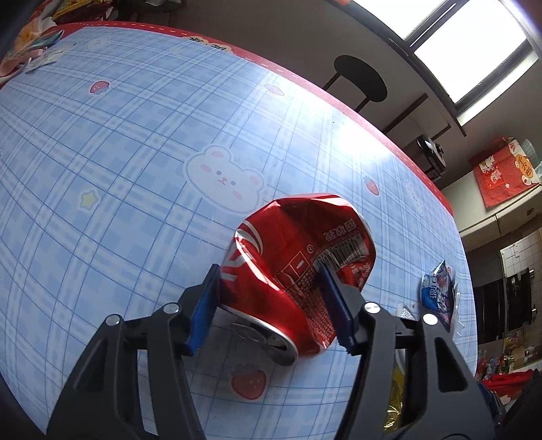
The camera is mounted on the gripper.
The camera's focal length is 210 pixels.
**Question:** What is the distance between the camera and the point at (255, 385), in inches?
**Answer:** 4.2 inches.

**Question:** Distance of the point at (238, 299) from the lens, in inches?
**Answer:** 3.3 inches.

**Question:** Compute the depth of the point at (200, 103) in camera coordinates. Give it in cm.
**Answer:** 18.1 centimetres.

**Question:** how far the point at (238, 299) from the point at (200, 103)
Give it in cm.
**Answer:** 18.9 centimetres.

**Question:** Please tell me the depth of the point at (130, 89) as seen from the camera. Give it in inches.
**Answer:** 6.0 inches.

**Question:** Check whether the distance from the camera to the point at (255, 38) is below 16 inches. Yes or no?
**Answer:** No.

